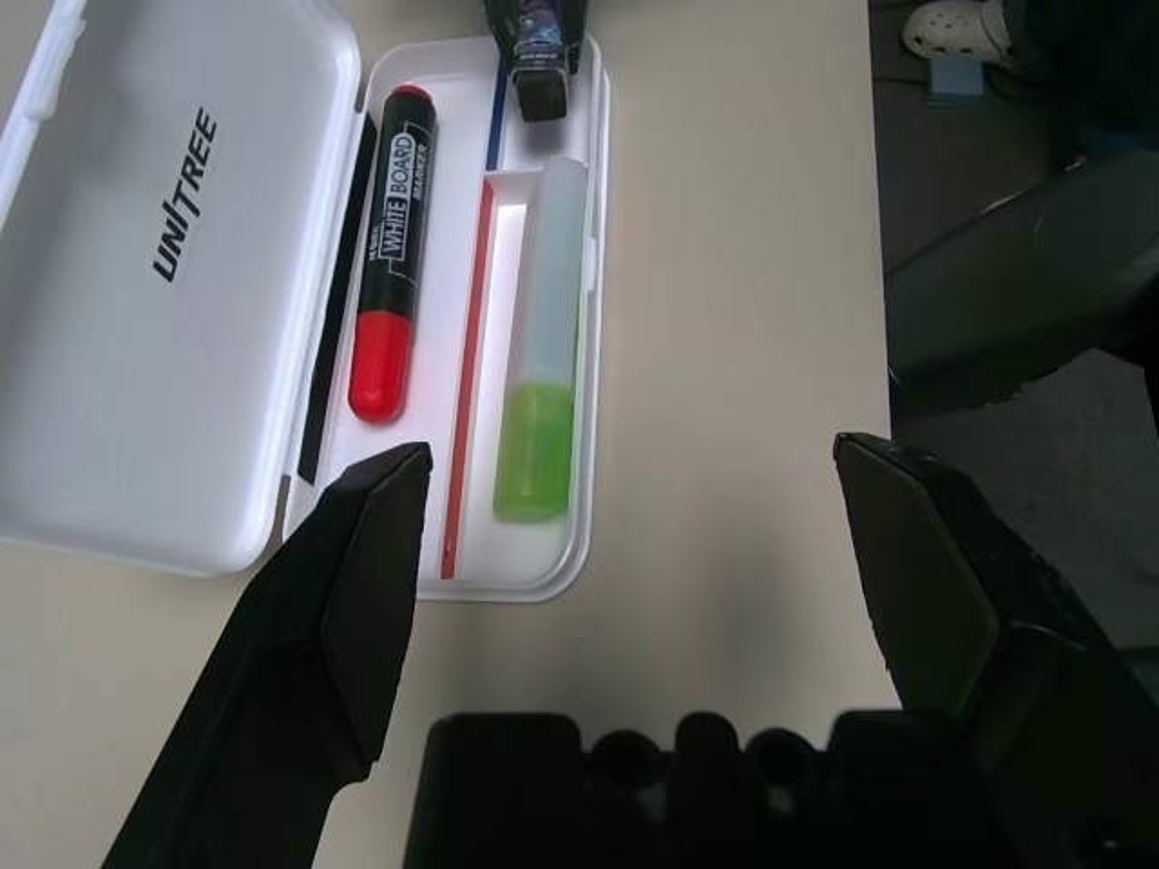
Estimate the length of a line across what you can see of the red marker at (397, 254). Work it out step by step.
Real size ≈ 1.6 cm
Edge pixels: (368, 251), (418, 257)
Size in the image = sqrt((418 - 368)^2 + (257 - 251)^2) = 50 px
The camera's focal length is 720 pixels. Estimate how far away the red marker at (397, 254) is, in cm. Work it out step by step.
Distance from the camera = focal length * real size / size in the image = 720 * 1.6 / 50 = 23.0 cm
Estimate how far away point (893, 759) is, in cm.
6.0
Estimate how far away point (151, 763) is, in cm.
19.2
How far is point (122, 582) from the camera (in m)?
0.21
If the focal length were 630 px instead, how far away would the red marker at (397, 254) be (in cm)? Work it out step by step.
Distance from the camera = focal length * real size / size in the image = 630 * 1.6 / 50 = 20.2 cm
